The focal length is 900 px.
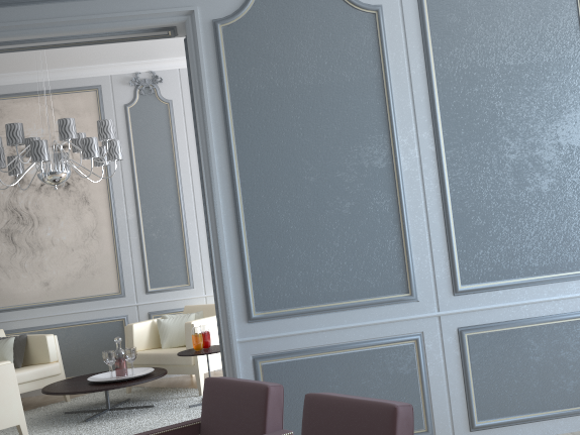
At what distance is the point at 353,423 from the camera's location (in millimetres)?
2654

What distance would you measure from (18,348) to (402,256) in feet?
13.1

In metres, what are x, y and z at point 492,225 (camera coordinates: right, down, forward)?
(0.99, 0.04, 4.35)

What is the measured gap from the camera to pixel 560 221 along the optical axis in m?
4.38

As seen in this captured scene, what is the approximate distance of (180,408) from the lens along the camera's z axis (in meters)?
6.24

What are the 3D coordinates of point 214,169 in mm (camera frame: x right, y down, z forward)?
(-353, -228, 4225)

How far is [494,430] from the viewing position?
4.33m

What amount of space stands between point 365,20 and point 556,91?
1.01 meters

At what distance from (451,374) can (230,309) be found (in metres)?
1.11

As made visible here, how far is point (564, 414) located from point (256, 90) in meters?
2.17

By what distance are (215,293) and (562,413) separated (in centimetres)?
179

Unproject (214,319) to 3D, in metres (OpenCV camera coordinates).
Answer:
(-0.57, 0.78, 6.84)

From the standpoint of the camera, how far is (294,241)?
4.26m

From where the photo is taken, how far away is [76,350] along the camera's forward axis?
7730 mm

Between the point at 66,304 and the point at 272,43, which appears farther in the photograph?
the point at 66,304

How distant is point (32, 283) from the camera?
7708mm

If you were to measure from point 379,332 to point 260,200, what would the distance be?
0.85 m

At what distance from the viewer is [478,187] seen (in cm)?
435

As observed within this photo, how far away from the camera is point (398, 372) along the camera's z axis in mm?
4291

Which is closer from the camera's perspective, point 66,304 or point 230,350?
point 230,350
